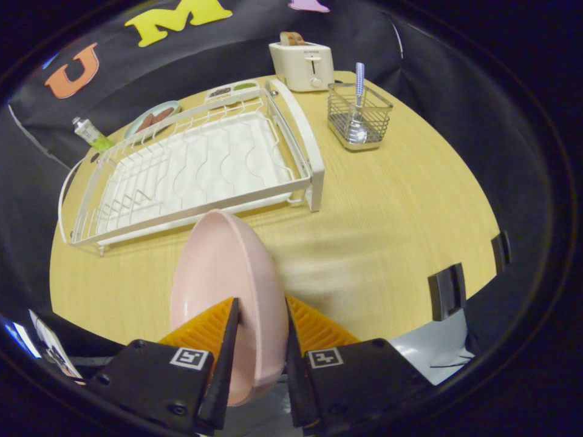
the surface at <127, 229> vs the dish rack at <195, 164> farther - the dish rack at <195, 164>
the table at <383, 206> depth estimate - 25.2 cm
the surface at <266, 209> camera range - 25.6 cm
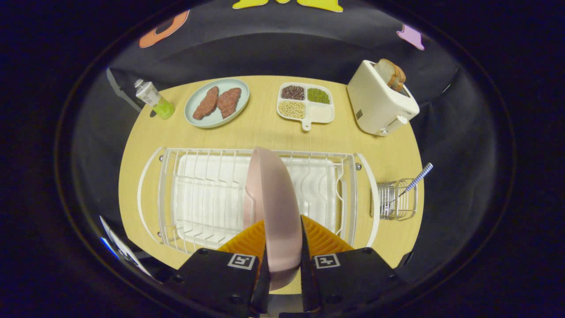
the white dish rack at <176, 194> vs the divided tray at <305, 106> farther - the divided tray
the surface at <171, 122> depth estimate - 33.4 cm
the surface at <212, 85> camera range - 36.1 cm
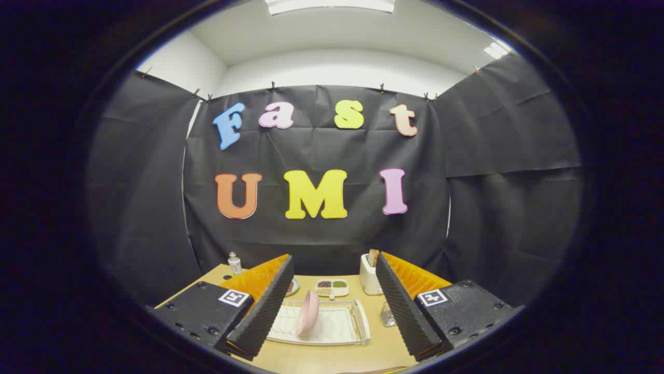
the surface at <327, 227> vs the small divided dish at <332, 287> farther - the surface at <327, 227>
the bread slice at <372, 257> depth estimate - 70.6 cm
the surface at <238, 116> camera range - 88.1 cm
